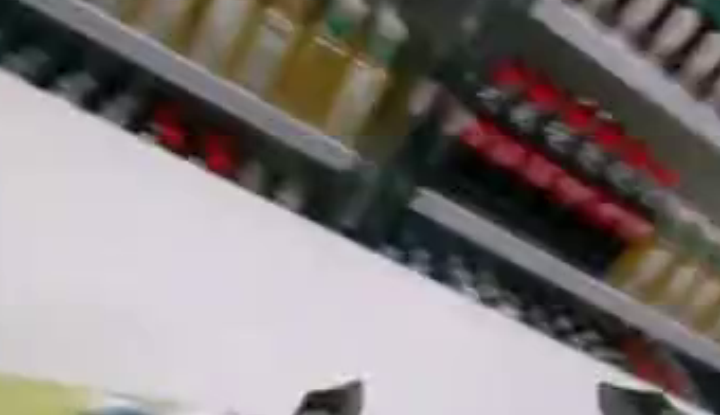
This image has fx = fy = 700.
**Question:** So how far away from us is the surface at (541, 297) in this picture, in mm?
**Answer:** Roughly 1454 millimetres

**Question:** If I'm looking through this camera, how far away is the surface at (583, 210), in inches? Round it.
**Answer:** Roughly 47 inches

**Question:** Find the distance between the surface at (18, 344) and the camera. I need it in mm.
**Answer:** Roughly 312 millimetres

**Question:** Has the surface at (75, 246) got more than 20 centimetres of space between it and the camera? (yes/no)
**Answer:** Yes

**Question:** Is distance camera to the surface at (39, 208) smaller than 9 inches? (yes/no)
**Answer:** No

